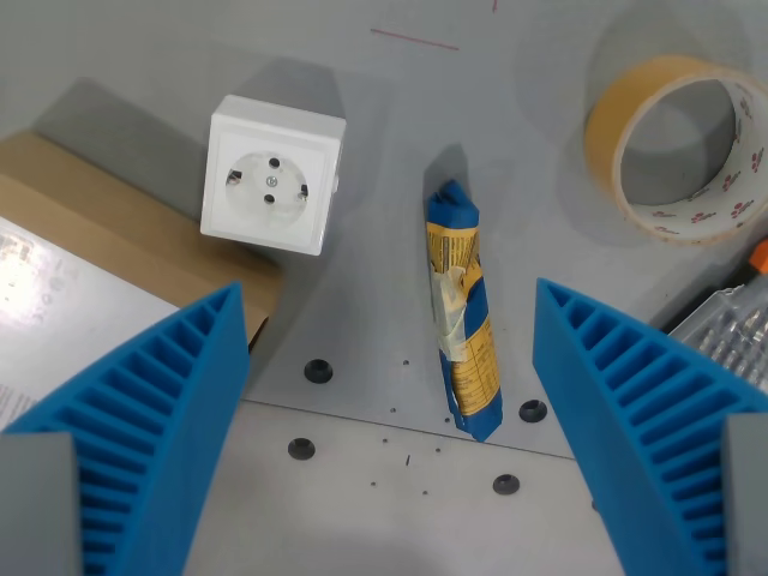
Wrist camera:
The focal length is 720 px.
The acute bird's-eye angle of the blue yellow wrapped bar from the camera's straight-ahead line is 9 deg.
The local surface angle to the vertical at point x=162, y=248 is 4 deg.
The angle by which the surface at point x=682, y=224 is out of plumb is 2 deg.
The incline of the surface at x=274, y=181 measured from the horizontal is 7 deg.
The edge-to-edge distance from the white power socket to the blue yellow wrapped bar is 5 cm.
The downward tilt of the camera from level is 65 deg.
